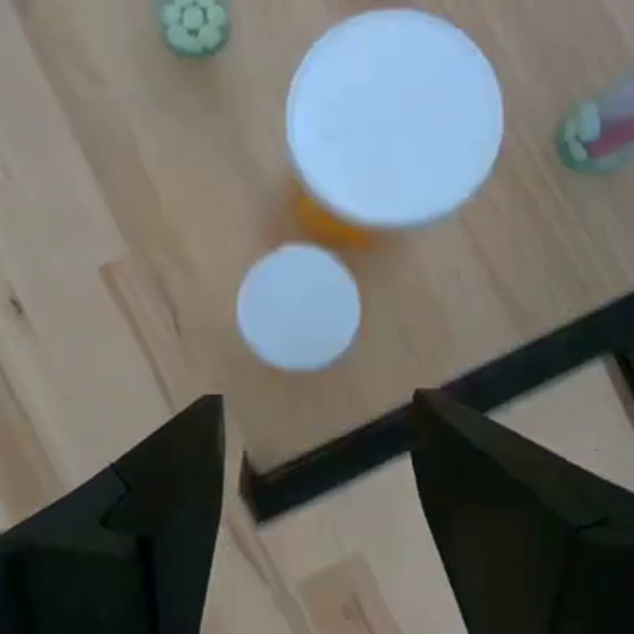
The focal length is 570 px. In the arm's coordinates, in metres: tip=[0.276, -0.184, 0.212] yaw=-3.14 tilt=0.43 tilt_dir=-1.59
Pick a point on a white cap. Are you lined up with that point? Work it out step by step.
White cap: at (395, 103)
Spot straight below the gripper: (294, 394)
Offset right in the picture ≈ 0.015 m
Offset up in the picture ≈ 0.062 m
Picture right, in the arm's axes = (cos(yaw), sin(yaw)) = (cos(-3.14), sin(-3.14)) = (-1.000, -0.002)
Picture up, in the arm's axes = (-sin(yaw), cos(yaw)) = (0.002, -1.000)
Move = offset right · picture right + offset up · picture up = 0.015 · (-1.000, -0.002) + 0.062 · (0.002, -1.000) = (-0.015, -0.062) m
Goal = tip + move = (0.276, -0.184) + (-0.015, -0.062) = (0.261, -0.246) m
Distance to move = √((-0.015)² + (-0.062)²) = 0.064 m
Lined up (within 0.02 m)? 0.064 ≥ 0.02, so no
